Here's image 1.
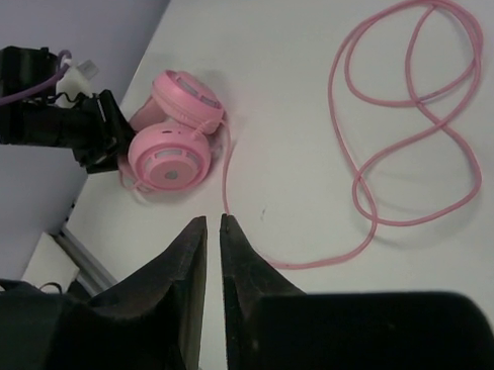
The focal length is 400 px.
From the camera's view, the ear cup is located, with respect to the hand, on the left.
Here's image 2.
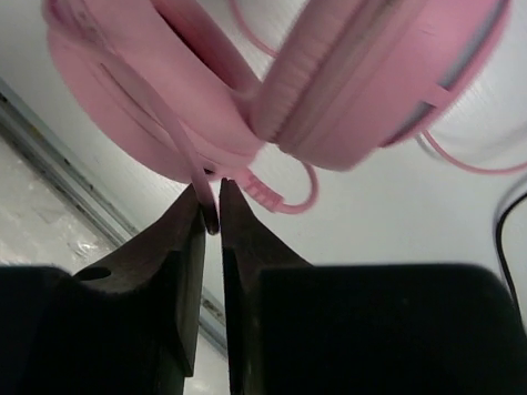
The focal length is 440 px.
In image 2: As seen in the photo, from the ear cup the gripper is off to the right.
